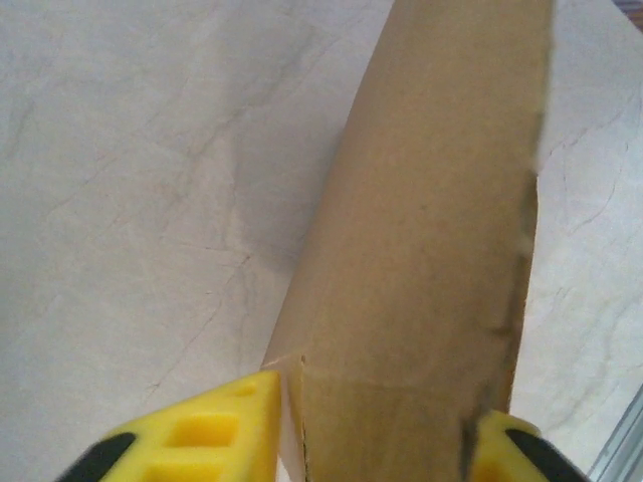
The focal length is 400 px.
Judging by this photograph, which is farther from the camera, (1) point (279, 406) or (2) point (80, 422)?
(2) point (80, 422)

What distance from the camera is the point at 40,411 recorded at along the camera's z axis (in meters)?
0.22

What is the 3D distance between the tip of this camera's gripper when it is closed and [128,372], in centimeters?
18.7

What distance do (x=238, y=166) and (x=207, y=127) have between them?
0.04 meters

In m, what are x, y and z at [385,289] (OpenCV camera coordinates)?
(0.014, 0.010, 0.079)

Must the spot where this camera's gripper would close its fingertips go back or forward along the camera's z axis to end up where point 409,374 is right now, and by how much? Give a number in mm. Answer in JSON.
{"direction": "back", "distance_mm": 18}

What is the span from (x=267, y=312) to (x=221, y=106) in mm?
154

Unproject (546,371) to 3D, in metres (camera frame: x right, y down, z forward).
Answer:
(0.175, 0.098, 0.297)

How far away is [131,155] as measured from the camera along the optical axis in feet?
0.87

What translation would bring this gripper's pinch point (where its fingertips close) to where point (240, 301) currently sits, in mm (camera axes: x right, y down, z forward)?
(-50, 4, 167)

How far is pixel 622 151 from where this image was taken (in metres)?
0.37

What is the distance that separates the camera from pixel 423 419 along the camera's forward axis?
0.228 ft

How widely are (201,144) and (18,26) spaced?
147 millimetres

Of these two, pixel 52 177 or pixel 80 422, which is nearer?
pixel 80 422

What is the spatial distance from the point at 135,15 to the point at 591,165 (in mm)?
405

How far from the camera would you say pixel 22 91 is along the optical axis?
0.853ft

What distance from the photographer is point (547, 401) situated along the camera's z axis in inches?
11.46

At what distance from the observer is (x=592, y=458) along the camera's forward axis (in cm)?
28.8

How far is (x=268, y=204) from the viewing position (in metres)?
0.28

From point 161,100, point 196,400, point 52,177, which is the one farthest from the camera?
point 161,100

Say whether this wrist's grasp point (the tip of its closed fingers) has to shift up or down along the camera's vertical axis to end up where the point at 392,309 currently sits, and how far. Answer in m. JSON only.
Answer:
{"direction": "up", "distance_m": 0.022}

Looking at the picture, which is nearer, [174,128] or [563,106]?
[174,128]

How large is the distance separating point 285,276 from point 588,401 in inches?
9.88

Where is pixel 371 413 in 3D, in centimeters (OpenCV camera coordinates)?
(0.9, 2.9, 6.7)

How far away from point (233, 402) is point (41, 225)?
0.23 meters

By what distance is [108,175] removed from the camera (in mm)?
260

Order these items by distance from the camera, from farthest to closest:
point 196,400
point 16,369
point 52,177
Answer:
1. point 52,177
2. point 16,369
3. point 196,400
